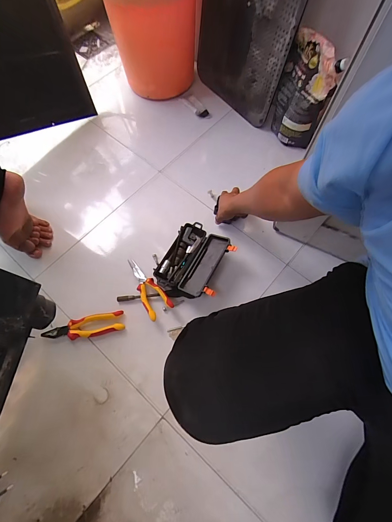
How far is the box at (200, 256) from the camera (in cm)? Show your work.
Edges: (202, 225), (165, 293)
True size across the line of sight ≈ 20.2 cm
Size in the image = √((202 − 165)² + (293 − 225)²) = 77 px
Focal length ≈ 280 px
Distance = focal length × true size ÷ size in the image = 280 × 20.2 ÷ 77 = 73.5 cm
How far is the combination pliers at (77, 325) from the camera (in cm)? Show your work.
Edges: (41, 333), (120, 317)
True size across the line of sight ≈ 20.0 cm
Size in the image = √((120 − 41)² + (333 − 317)²) = 81 px
Distance = focal length × true size ÷ size in the image = 280 × 20.0 ÷ 81 = 69.1 cm
